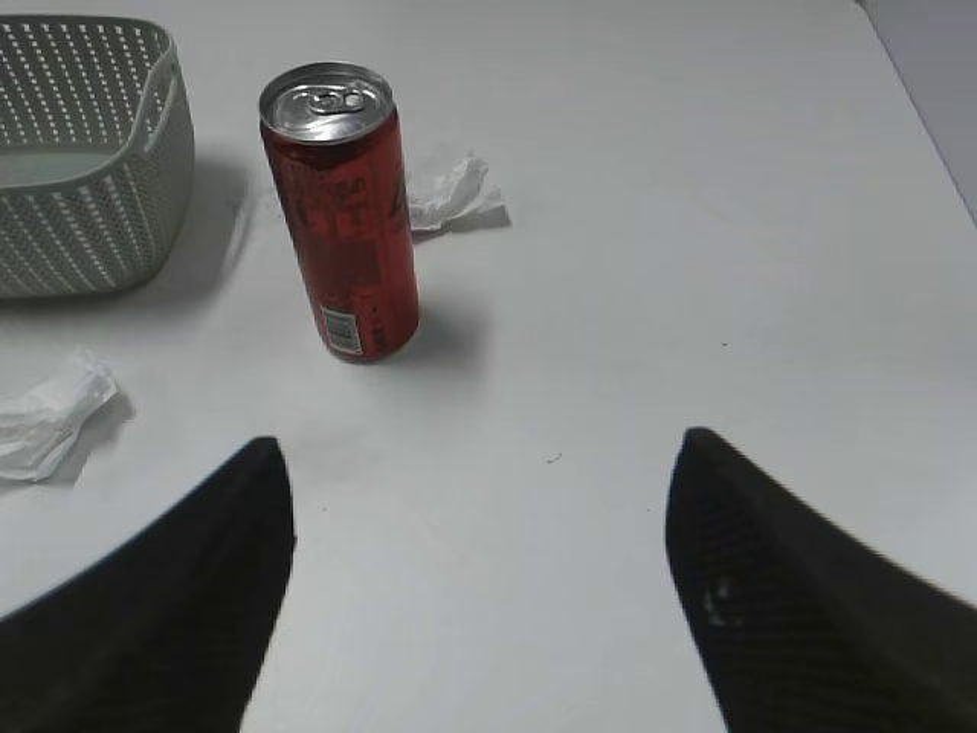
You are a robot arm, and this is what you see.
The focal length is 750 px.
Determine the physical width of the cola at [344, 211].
5.4 centimetres

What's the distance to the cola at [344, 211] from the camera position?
31.4 centimetres

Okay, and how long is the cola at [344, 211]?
14.8 centimetres

